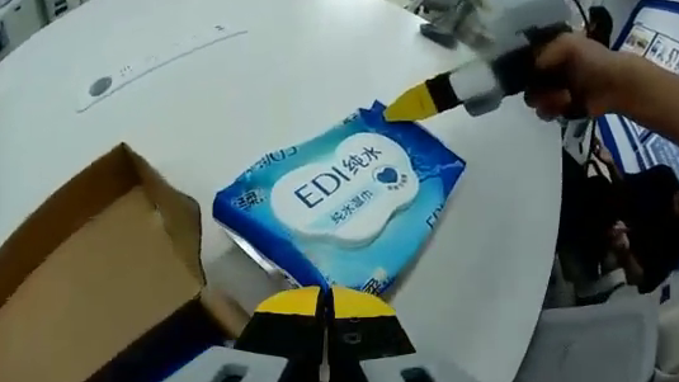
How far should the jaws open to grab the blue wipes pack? 11.2 cm
